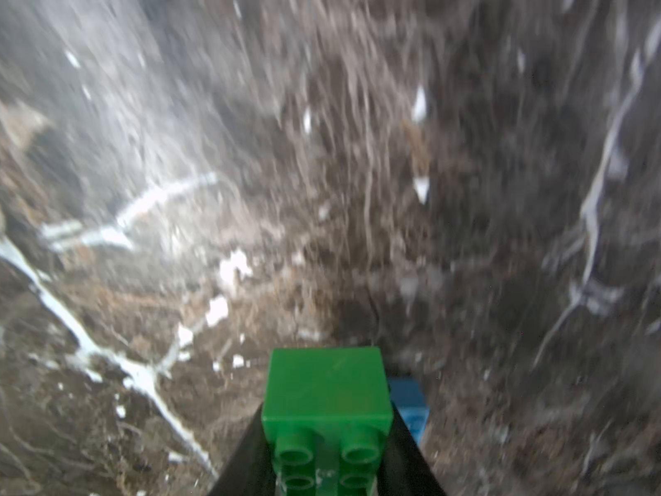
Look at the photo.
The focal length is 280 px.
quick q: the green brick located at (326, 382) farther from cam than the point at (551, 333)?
No
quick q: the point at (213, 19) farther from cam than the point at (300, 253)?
No
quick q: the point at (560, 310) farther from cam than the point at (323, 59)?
Yes
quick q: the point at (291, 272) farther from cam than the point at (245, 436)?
Yes
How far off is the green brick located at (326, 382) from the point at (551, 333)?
14.7cm
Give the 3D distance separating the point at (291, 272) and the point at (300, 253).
0.9cm
